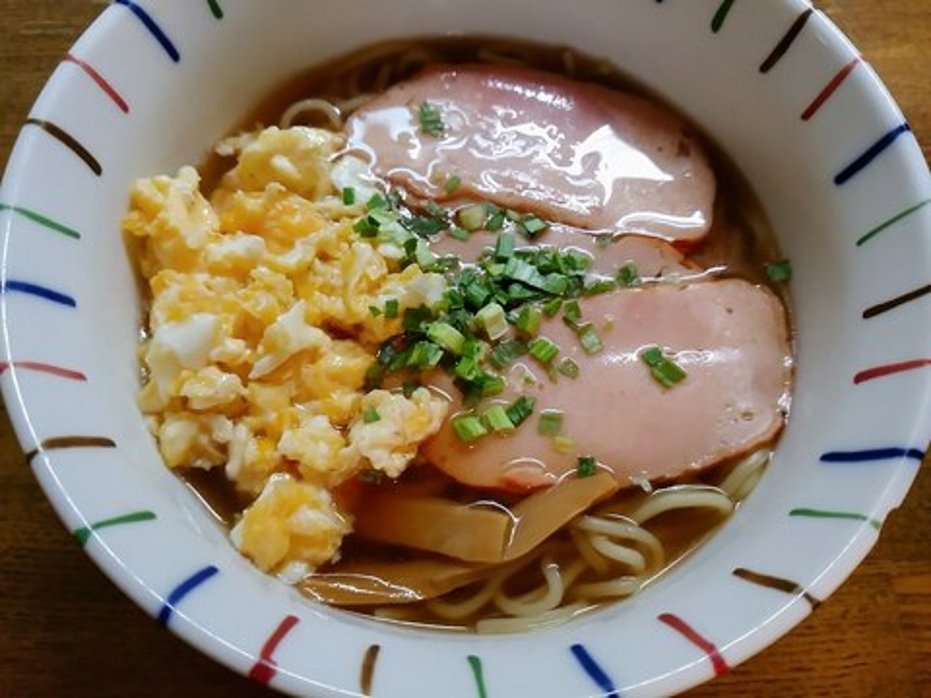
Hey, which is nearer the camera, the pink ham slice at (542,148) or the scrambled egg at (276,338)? The scrambled egg is nearer the lens.
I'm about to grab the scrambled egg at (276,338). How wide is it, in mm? Around 63 mm, I'd say.
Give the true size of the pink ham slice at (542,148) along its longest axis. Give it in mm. Around 85 mm, longest side.
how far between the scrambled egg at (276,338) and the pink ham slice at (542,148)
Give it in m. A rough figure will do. roughly 0.09 m
